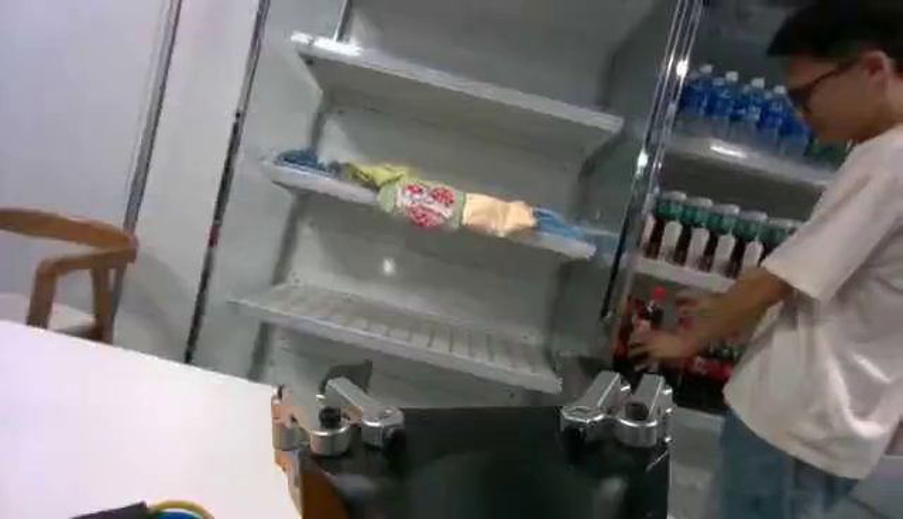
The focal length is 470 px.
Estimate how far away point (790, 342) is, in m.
0.87
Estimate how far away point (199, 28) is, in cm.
173.5
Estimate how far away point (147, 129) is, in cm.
176.5
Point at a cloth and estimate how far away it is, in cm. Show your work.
Pixel: (497, 216)
Edges: (463, 210), (535, 224)
Apparent size = sqrt((535 - 463)^2 + (224 - 210)^2) = 73 px
Physical size ≈ 18.6 cm
Depth = focal length * physical size / apparent size = 470 * 18.6 / 73 = 119.8 cm
